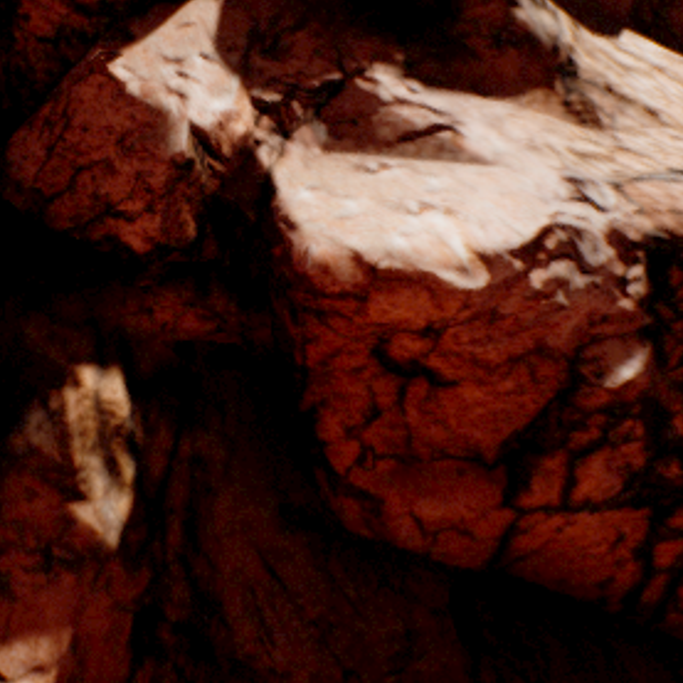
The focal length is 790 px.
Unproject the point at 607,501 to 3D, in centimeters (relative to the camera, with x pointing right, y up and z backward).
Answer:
(481, -281, -1677)

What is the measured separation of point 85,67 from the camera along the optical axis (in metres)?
15.8

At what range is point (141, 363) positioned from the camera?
15.3 meters

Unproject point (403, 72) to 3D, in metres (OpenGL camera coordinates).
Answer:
(1.46, 6.60, -18.96)

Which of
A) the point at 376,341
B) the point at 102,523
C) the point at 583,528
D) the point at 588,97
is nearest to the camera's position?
the point at 102,523

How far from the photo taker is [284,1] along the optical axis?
18896 mm

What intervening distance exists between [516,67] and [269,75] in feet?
21.3

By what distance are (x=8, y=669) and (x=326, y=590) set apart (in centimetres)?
557

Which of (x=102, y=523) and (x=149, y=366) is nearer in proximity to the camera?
(x=102, y=523)

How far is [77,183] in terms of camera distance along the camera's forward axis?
50.8 ft

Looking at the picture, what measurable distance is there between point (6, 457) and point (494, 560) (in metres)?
9.71

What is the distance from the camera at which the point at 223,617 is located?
45.7 ft

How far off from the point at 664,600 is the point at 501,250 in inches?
339

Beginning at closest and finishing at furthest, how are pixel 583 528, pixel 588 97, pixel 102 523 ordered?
pixel 102 523
pixel 583 528
pixel 588 97

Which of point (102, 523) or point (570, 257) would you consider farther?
point (570, 257)

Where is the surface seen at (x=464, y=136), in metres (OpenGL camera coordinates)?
(2.66, 4.65, -17.83)

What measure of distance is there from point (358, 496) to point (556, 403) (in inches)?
161

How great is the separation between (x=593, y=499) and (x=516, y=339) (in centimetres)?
351

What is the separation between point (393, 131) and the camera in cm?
1783

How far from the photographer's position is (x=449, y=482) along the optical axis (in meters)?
16.4

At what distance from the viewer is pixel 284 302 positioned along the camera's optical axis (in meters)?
15.1

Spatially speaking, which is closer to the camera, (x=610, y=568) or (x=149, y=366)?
(x=149, y=366)

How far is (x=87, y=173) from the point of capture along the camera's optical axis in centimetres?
1541
